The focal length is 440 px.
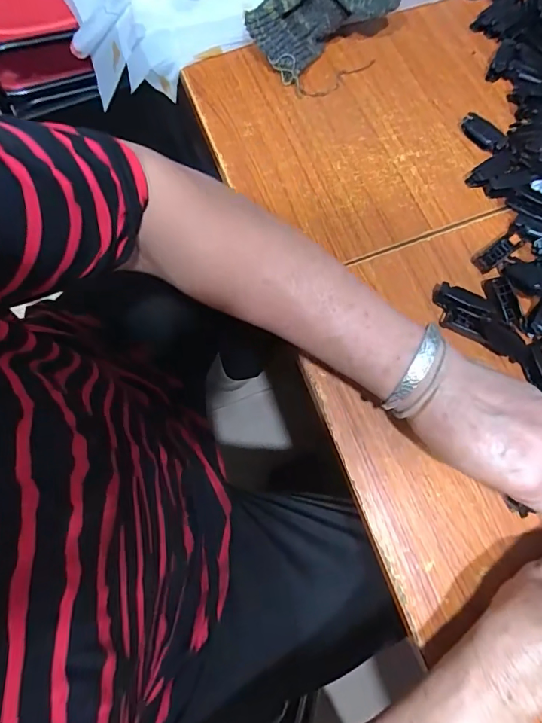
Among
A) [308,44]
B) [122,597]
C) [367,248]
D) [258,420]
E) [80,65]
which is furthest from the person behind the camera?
[258,420]

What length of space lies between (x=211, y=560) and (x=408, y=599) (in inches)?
6.84

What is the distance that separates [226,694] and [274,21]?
609 mm

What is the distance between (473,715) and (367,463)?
15.4cm

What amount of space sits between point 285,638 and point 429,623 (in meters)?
0.143

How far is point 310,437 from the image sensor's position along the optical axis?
0.922m

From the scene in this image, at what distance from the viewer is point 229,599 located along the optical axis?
42.0 cm

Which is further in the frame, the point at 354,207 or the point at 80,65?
the point at 80,65

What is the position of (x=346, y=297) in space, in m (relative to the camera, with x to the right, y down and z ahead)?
(0.050, -0.042, 0.279)

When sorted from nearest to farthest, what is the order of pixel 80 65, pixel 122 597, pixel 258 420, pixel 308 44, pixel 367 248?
pixel 122 597 < pixel 367 248 < pixel 308 44 < pixel 80 65 < pixel 258 420

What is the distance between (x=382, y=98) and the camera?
42.8cm

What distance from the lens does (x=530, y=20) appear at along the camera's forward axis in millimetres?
419

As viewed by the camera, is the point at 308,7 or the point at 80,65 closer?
the point at 308,7

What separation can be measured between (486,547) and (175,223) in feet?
1.040

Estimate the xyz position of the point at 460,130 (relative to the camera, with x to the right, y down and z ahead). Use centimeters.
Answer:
(19.0, -23.2, 41.3)

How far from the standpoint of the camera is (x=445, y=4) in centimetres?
45.4

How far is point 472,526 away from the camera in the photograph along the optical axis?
0.340 m

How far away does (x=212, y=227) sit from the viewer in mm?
268

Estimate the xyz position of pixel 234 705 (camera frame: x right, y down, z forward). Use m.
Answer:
(-0.028, 0.285, 0.406)

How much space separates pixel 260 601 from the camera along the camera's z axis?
1.389 ft

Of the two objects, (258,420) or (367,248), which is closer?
(367,248)

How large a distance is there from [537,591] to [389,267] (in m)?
0.256

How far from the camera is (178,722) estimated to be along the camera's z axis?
385 mm
